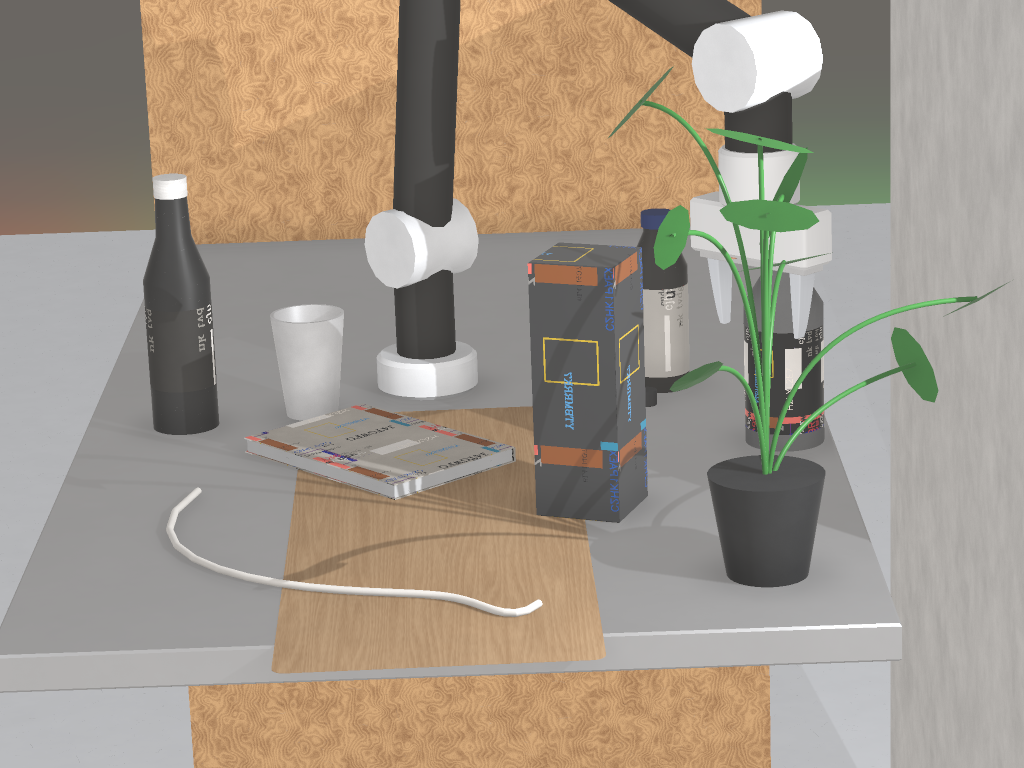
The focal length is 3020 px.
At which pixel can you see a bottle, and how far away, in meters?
(179, 319), 2.690 meters

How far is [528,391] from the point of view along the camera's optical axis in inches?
110.80

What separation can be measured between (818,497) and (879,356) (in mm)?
3563

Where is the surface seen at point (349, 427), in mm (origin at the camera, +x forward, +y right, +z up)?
(2677, -144, -39)

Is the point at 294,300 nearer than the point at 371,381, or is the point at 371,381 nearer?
the point at 371,381

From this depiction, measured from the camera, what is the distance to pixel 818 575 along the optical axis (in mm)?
2308

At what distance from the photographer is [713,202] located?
2483mm

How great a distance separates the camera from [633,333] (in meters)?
2.439

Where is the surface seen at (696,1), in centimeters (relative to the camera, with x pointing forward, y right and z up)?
(245.2, 15.0, 31.1)

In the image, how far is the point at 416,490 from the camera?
2.537 meters

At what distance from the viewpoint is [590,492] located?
2.443 m

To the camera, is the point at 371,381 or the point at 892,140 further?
the point at 892,140

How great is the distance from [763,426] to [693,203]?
28.7 cm

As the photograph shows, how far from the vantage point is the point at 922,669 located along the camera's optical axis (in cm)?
330.6

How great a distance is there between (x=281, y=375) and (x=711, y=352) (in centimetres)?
43.9

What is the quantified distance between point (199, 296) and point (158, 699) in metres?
1.660

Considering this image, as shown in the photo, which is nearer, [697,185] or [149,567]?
[149,567]

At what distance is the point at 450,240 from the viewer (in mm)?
2778
